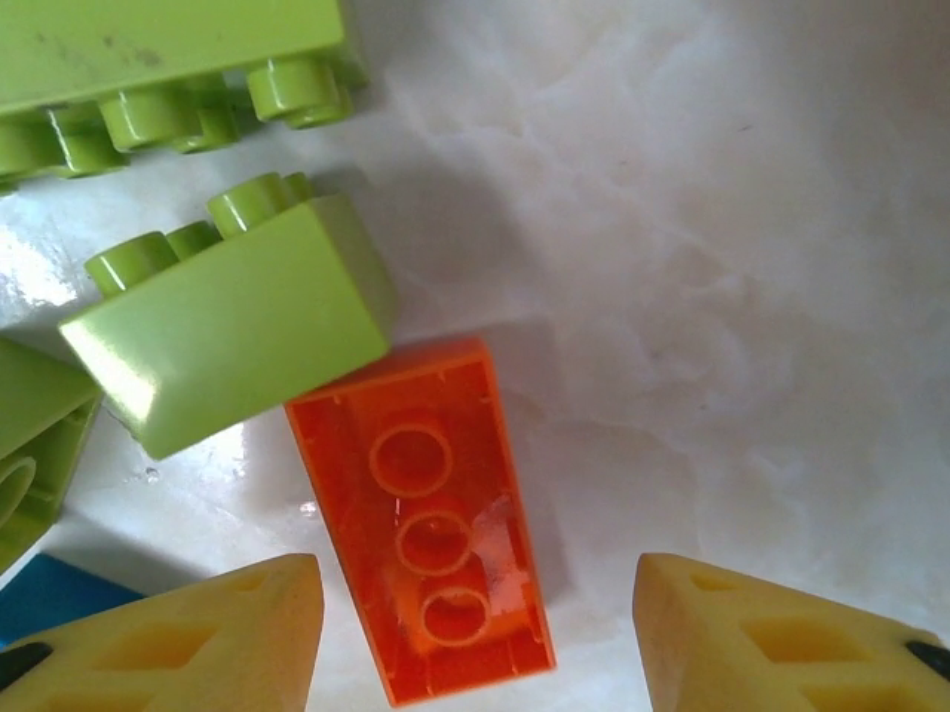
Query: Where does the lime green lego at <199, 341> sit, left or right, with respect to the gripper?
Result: Left
